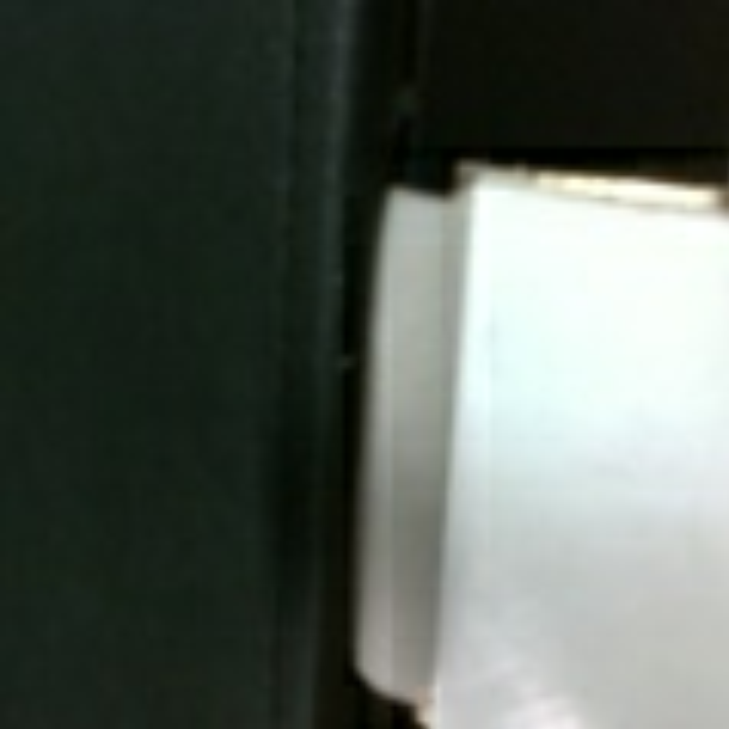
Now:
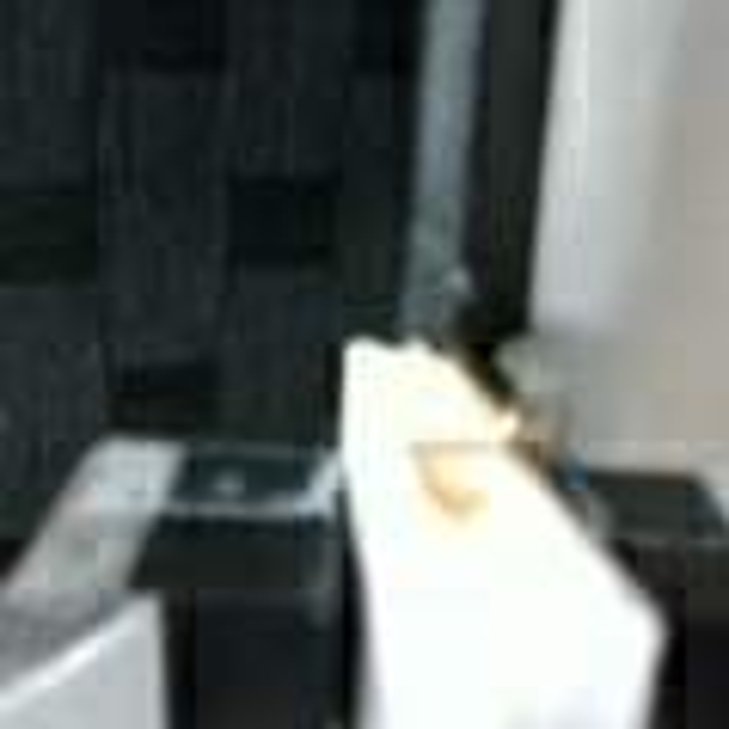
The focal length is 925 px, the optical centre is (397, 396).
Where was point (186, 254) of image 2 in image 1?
out of view
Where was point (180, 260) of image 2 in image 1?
out of view
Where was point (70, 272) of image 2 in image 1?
out of view
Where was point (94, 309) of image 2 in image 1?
out of view
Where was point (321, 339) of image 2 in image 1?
out of view
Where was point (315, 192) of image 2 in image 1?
out of view
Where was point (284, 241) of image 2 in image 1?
out of view
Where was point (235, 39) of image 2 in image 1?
out of view
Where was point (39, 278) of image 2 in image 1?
out of view
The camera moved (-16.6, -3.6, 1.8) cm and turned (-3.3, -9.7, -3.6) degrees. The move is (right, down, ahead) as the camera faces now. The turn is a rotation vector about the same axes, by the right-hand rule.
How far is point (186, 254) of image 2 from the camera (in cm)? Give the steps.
Match in image 1: out of view, so can't triangulate
Depth ≈ 27.9 cm
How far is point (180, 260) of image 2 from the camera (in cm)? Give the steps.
Match in image 1: out of view, so can't triangulate
Depth ≈ 27.9 cm
